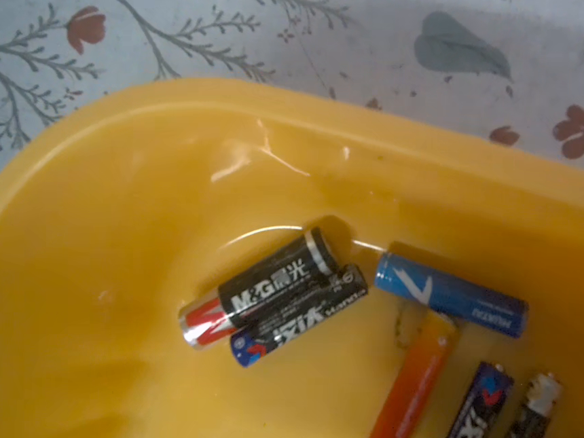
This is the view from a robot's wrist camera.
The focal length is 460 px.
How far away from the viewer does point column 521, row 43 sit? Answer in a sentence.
I'd estimate 137 mm.

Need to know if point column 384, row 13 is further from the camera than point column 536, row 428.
yes

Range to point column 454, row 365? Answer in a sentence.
I'd say 128 mm.

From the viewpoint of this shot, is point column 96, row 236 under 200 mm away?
yes

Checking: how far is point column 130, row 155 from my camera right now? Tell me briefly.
110 mm.

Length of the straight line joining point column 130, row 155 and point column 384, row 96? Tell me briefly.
Roughly 80 mm in a straight line.

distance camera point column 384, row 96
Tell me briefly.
148 mm.

